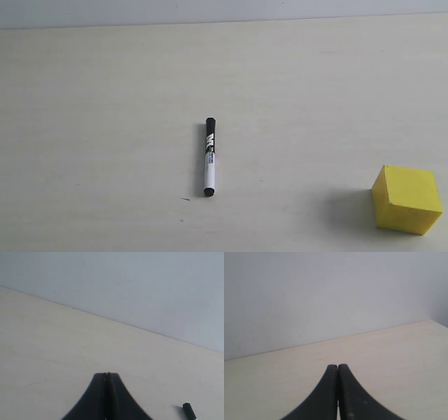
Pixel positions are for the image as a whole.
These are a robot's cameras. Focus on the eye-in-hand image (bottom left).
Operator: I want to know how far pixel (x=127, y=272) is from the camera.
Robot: 0.633 m.
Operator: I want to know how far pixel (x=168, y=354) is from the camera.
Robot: 0.643 m.
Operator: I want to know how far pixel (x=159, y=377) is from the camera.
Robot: 0.515 m.
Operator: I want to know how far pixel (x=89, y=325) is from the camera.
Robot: 0.617 m.
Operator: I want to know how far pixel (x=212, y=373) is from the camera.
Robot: 0.631 m.
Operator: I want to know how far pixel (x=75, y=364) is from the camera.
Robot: 0.442 m.
